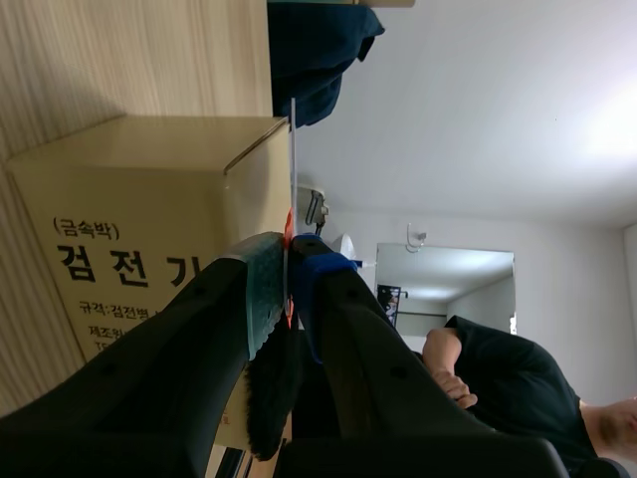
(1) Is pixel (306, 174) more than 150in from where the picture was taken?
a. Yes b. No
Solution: b
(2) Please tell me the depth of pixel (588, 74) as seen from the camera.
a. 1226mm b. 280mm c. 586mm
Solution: a
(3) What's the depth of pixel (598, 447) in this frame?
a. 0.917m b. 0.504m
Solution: a
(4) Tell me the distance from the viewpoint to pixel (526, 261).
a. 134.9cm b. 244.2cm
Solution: b
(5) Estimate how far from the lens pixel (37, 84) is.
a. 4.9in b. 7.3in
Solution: b
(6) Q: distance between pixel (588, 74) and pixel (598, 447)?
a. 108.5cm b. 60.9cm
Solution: a
